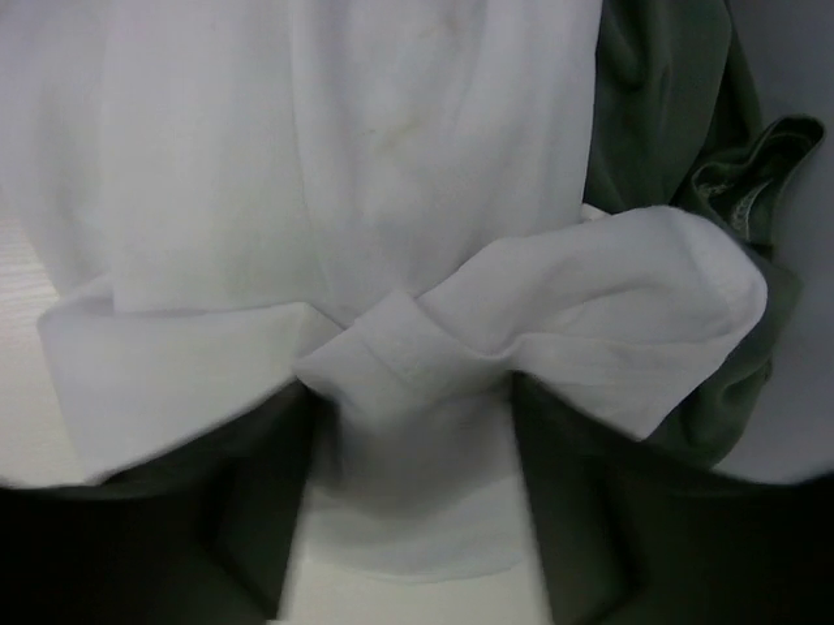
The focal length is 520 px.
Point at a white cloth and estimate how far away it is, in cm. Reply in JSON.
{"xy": [258, 189], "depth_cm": 13.2}
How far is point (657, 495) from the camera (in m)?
0.060
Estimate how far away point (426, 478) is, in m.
0.148
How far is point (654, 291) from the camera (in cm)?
13.1
